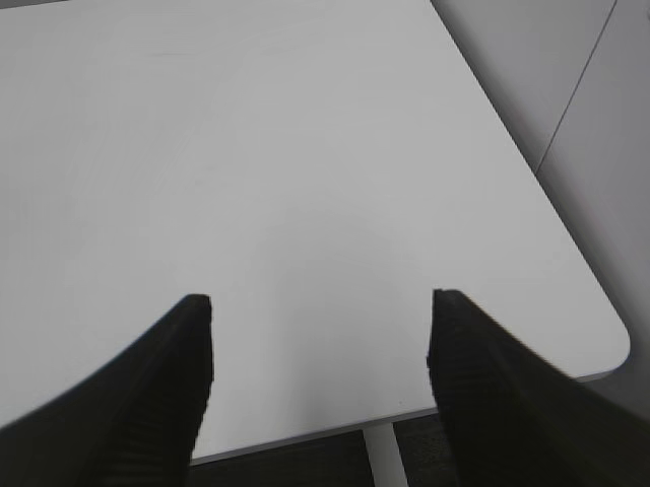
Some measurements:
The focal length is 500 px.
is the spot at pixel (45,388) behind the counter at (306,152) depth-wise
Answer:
No.
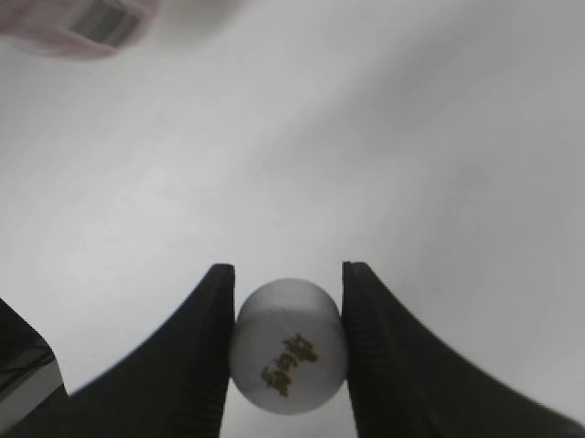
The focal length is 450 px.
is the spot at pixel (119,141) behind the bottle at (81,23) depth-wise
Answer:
Yes.
